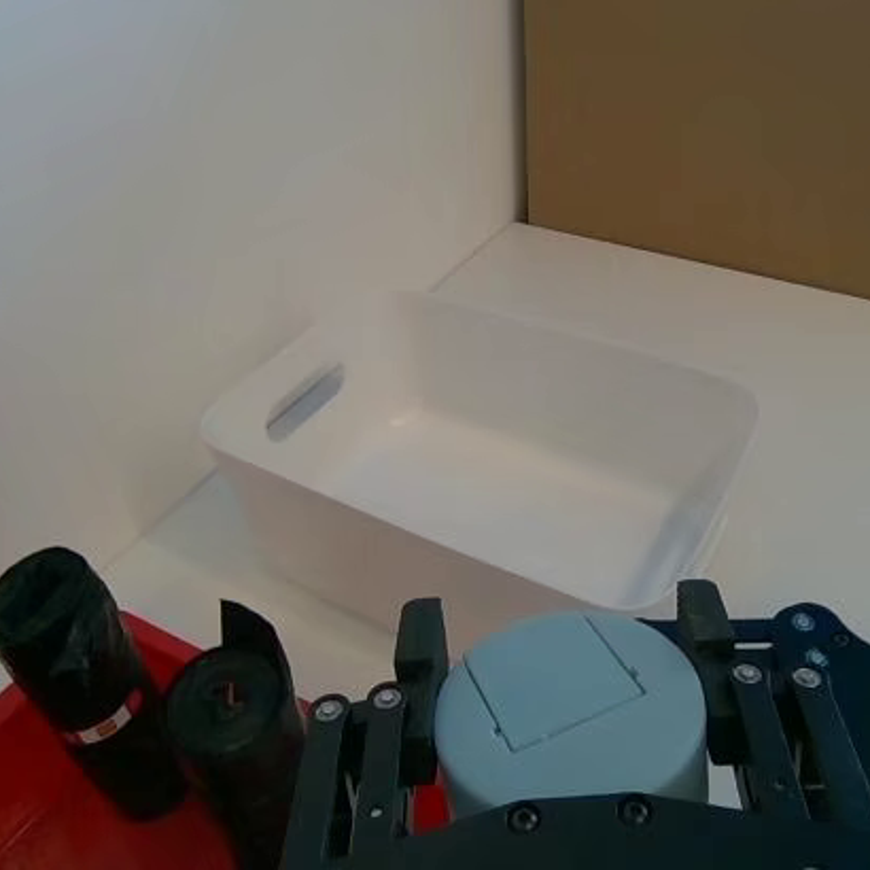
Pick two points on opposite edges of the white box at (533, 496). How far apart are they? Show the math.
Actual size ≈ 30.5 cm
Edge pixels: (224, 398), (710, 552)
Size in pixels = √((710 - 224)² + (552 - 398)²) = 510 px
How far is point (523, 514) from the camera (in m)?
0.58
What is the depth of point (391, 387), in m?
0.65
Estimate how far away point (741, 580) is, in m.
0.53
